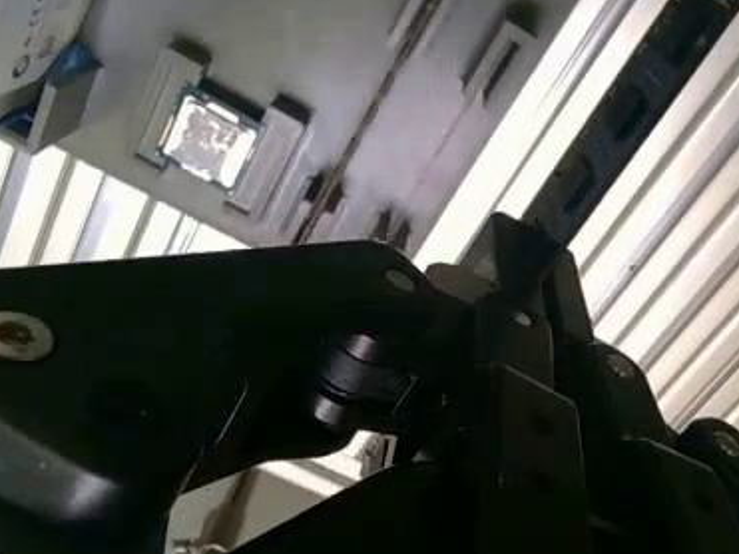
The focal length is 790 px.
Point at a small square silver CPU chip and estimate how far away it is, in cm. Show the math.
Position in the image: (208, 138)
Edges: (170, 120), (248, 159)
Span in pixels = √((248 - 170)² + (159 - 120)²) = 87 px
Physical span ≈ 3.6 cm
Distance from the camera = focal length · physical span / span in pixels = 790 · 3.6 / 87 = 32.7 cm
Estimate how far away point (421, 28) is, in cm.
30.8
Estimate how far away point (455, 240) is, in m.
0.380
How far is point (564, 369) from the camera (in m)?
0.122
